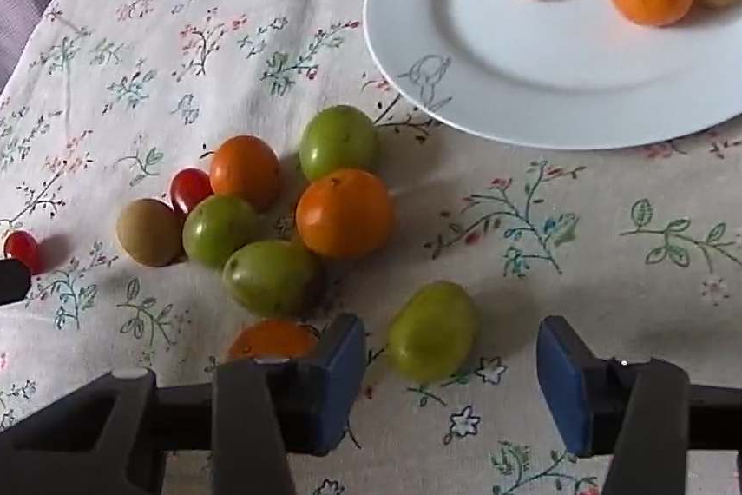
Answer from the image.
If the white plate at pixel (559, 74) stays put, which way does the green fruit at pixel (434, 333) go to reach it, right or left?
Right
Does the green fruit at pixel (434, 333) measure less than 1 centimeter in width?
No
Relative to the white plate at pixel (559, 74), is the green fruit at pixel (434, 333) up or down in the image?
Down
